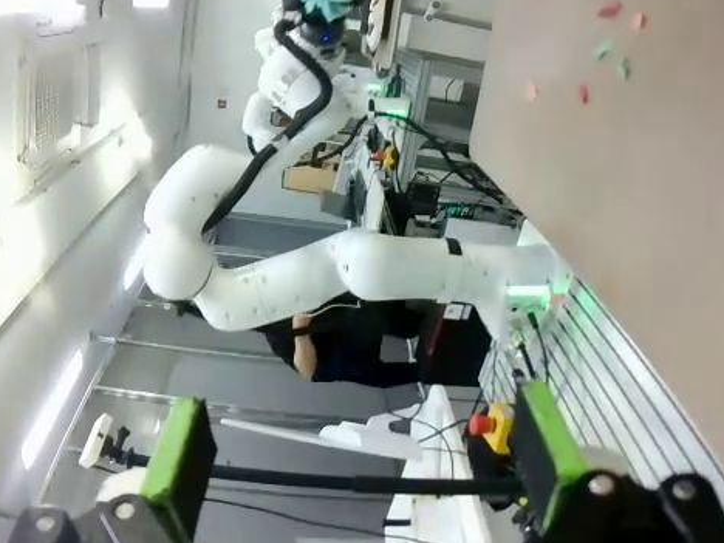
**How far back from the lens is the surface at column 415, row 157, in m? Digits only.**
2.341

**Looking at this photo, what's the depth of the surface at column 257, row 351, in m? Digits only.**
4.077

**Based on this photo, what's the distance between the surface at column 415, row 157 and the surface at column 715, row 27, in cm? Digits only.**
196.4

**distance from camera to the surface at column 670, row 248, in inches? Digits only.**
18.6

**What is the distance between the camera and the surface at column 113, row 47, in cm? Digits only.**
345.2

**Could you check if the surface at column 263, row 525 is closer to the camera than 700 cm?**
Yes.

